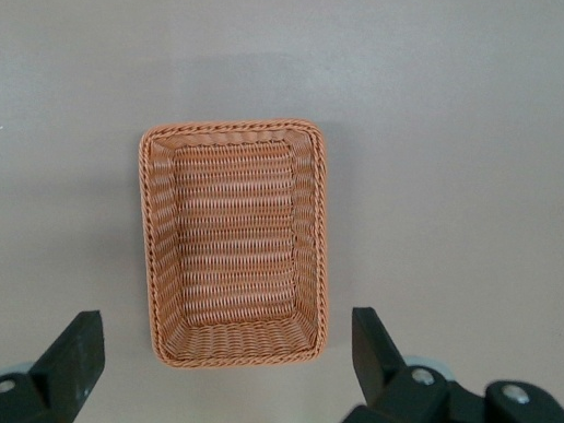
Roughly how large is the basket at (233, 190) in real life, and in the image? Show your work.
True size ~ 33.0 cm
Edges: (230, 122), (240, 363)
Size in the image = sqrt((240 - 230)**2 + (363 - 122)**2) = 241 px
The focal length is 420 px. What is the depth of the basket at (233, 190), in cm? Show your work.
Depth = focal length * true size / size in the image = 420 * 33.0 / 241 = 57.5 cm
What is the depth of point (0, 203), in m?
0.61
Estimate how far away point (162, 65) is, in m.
0.60
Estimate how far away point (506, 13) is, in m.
0.60
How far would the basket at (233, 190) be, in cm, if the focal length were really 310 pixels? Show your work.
Depth = focal length * true size / size in the image = 310 * 33.0 / 241 = 42.4 cm
